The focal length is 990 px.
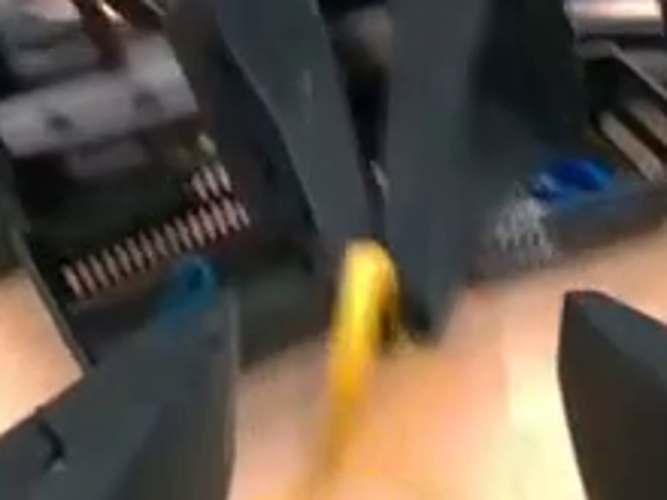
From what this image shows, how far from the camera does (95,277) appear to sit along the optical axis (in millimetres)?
500

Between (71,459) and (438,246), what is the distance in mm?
80

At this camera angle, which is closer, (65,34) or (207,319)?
(207,319)

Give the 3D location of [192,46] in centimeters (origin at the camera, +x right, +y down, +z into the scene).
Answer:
(-2.7, -3.8, 18.3)

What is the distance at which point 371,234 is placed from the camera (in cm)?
14.4

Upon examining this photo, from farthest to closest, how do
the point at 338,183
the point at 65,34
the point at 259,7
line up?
1. the point at 65,34
2. the point at 259,7
3. the point at 338,183

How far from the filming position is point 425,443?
0.44 metres

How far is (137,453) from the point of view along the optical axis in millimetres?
69

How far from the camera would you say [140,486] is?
6.9cm

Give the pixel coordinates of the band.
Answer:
(353, 340)

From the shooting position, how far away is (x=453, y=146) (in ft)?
0.49

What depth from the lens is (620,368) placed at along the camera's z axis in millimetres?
92

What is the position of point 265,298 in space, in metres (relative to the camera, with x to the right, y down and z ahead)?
(-0.034, 0.023, 0.495)

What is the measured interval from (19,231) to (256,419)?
14.2 cm

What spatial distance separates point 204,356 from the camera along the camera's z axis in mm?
88

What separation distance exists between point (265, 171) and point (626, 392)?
112mm

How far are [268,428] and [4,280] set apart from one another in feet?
0.57

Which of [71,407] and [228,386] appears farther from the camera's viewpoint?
[228,386]
